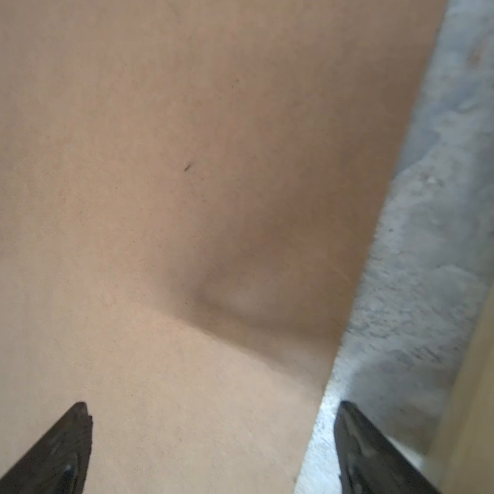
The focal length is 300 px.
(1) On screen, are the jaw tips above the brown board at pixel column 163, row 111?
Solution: no
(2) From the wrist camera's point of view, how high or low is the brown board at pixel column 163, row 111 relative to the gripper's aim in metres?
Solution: 0.078 meters up
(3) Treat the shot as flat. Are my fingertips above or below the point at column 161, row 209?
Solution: below
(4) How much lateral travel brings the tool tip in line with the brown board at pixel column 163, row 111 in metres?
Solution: 0.017 meters left
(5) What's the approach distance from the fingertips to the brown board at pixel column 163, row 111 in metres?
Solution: 0.064 meters
